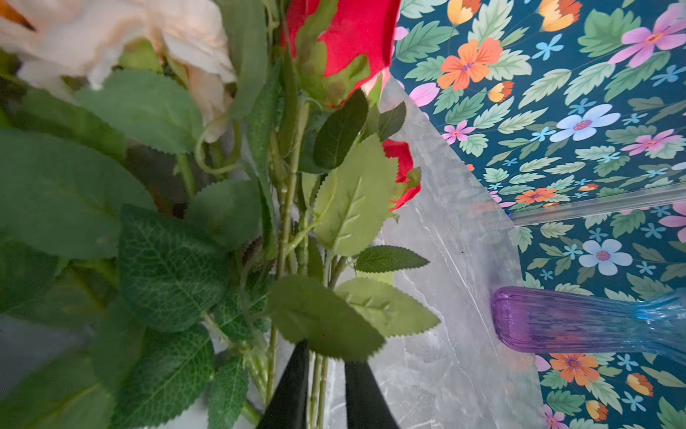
The point at (81, 171) is at a depth of eighty-two millimetres.
The point at (213, 26) is at a depth of eighty-five millimetres.
The point at (347, 71) is at a depth of one hundred eight millimetres.
